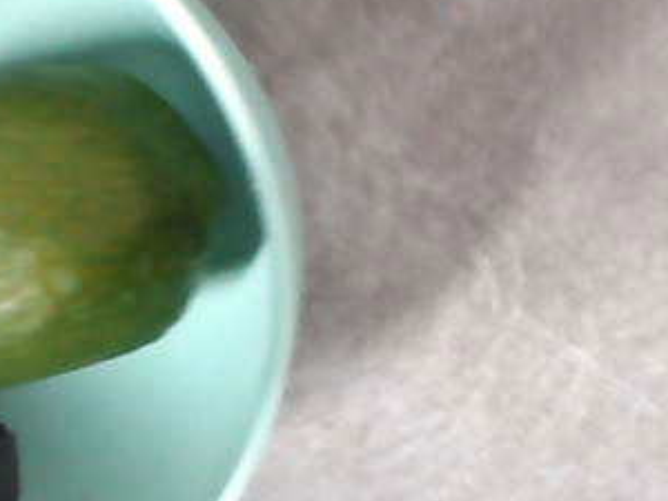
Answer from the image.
[request] The spot at pixel <653, 197> and the spot at pixel <600, 226>: distance in m? Use a full sentence.
[reply] The actual distance between the spot at pixel <653, 197> and the spot at pixel <600, 226> is close to 0.011 meters.
[request] 0.067 meters — is the spot at pixel <61, 361> closer than that to the camera?
[reply] no
[request] Guess how far the spot at pixel <290, 32> is from the lens. Report lengths in m. Use a full sentence.
[reply] From where the picture was taken, the spot at pixel <290, 32> is about 0.182 meters away.
